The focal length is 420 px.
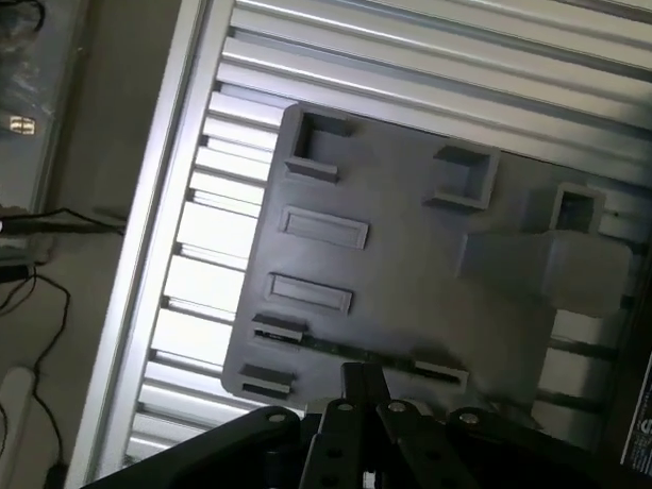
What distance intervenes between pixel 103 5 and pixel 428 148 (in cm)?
123.6

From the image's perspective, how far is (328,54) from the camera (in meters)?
0.300

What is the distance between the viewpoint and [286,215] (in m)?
0.281

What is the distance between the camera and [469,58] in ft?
0.968

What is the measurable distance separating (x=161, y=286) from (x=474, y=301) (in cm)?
22.3

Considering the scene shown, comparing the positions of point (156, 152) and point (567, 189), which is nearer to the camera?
point (567, 189)

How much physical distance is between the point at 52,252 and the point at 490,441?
53.08 inches

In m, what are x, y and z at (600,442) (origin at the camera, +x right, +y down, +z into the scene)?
(0.187, 0.136, 0.280)

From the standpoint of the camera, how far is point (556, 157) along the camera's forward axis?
29.3 centimetres

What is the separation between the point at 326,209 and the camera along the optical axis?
0.290 meters

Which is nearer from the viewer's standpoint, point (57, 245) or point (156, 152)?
point (156, 152)

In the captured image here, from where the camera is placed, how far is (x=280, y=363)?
0.292 m

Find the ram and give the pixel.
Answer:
(308, 342)

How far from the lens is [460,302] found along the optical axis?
289mm

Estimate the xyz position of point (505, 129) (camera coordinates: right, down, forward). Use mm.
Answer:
(127, -82, 294)

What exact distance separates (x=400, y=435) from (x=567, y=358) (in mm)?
261

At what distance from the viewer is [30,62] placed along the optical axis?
3.417 feet
